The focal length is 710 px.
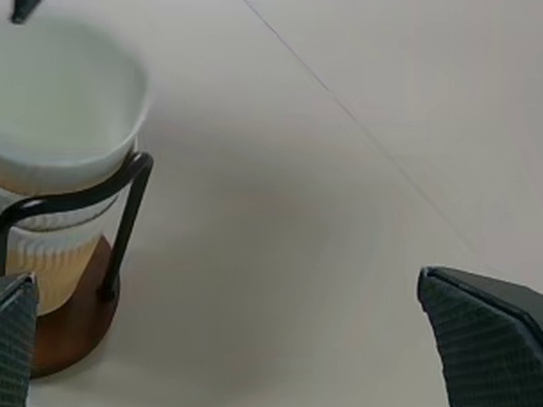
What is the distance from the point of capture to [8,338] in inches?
3.35

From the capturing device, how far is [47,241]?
0.866 feet

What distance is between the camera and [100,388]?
33.1 centimetres

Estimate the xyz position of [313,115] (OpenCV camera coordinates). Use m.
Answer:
(0.028, -0.063, 0.515)

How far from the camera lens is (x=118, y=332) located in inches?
13.82

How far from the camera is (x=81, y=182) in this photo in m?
0.24

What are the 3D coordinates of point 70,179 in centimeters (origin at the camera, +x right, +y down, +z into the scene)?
(-7.0, -0.8, 23.9)

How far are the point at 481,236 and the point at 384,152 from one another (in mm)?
86

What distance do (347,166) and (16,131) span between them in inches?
11.66

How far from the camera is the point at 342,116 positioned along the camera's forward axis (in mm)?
525

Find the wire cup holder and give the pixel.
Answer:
(68, 332)

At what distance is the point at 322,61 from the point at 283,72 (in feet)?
0.13

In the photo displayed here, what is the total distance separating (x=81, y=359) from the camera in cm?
33.5

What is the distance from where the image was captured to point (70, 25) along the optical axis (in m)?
0.25

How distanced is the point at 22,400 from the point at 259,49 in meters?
0.47
